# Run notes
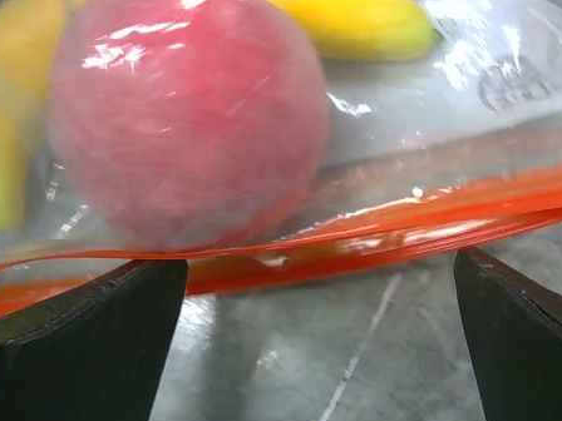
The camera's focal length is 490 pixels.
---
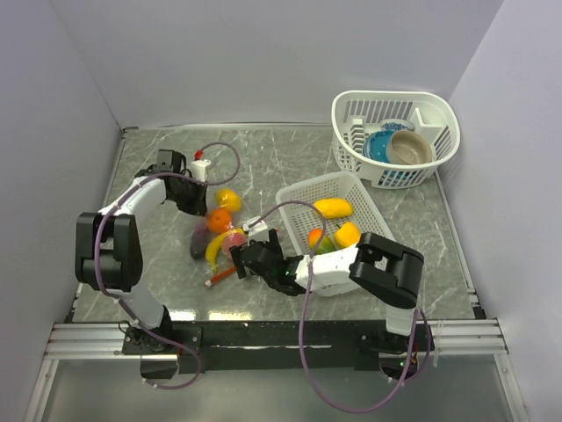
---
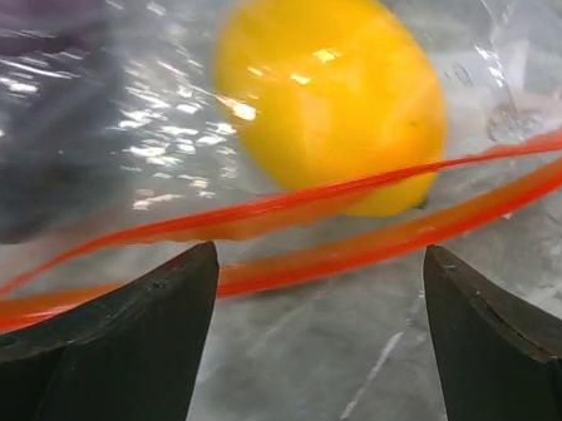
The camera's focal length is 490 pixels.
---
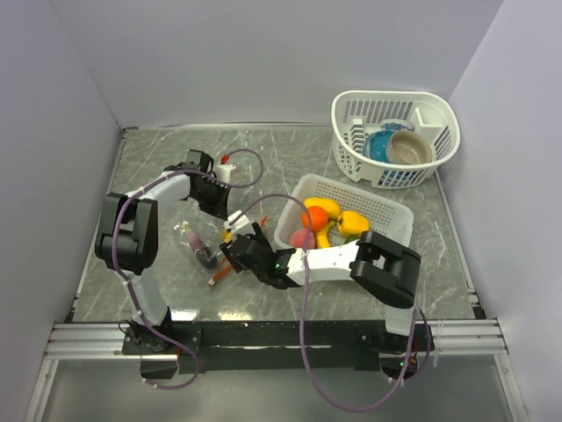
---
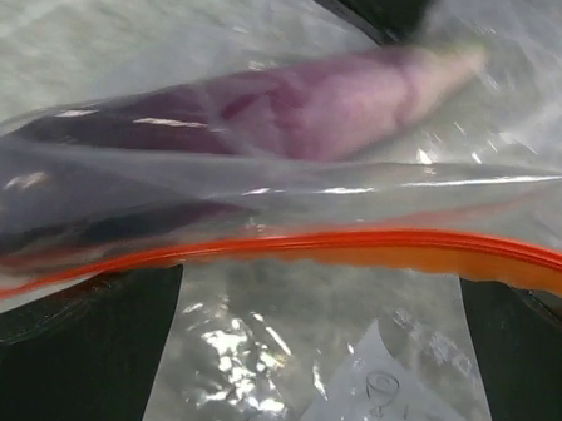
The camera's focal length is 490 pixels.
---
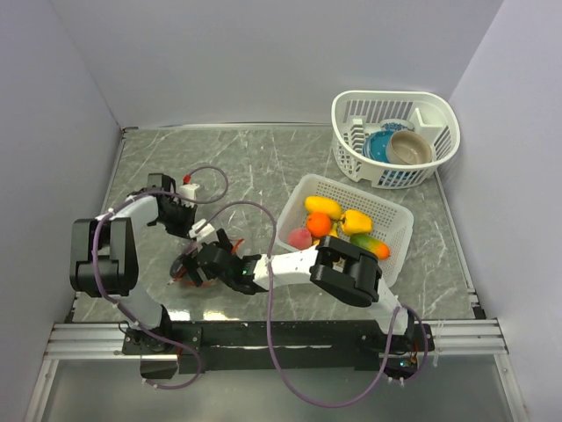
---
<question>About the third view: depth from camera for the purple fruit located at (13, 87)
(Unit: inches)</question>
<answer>7.4 in or so.</answer>
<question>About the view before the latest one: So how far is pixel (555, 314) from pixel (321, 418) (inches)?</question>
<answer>Straight line: 4.2 in.</answer>
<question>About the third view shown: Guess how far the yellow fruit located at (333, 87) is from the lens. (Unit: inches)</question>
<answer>Looks like 5.5 in.</answer>
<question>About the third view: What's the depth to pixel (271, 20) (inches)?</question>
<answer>Approximately 5.7 in.</answer>
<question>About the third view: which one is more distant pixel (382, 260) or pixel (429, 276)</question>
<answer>Probably pixel (382, 260).</answer>
